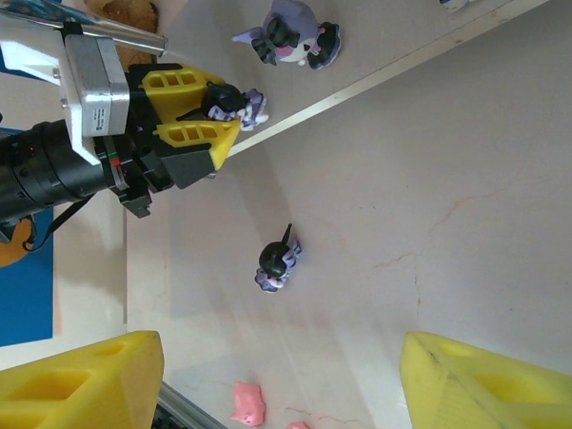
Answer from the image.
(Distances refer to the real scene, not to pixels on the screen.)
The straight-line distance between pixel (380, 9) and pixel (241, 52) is 154 millimeters.
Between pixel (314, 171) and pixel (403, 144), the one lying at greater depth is pixel (314, 171).
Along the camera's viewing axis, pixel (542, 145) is 217 millimeters out.
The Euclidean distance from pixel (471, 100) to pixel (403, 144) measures 55 millimeters.
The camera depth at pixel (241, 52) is 342 millimeters.
